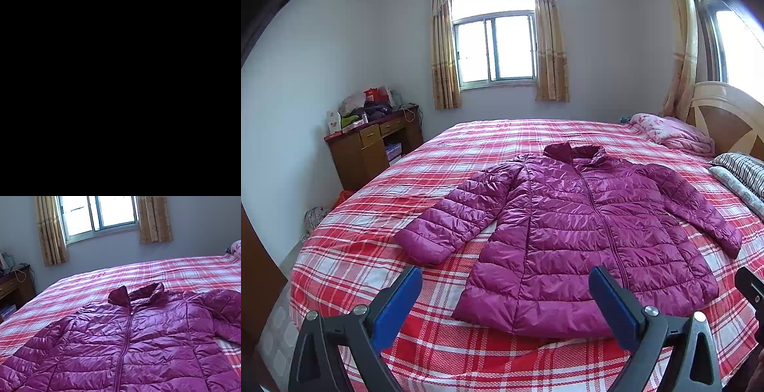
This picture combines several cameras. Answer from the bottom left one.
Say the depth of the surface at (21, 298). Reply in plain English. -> From where the picture was taken, the surface at (21, 298) is about 244.9cm away.
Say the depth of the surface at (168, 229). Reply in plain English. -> From where the picture was taken, the surface at (168, 229) is about 220.6cm away.
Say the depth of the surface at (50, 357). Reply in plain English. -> From where the picture was taken, the surface at (50, 357) is about 44.6cm away.
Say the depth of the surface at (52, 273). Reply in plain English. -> From where the picture was taken, the surface at (52, 273) is about 267.2cm away.
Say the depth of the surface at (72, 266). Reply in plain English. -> From where the picture was taken, the surface at (72, 266) is about 261.5cm away.
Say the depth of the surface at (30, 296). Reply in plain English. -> From where the picture was taken, the surface at (30, 296) is about 260.9cm away.
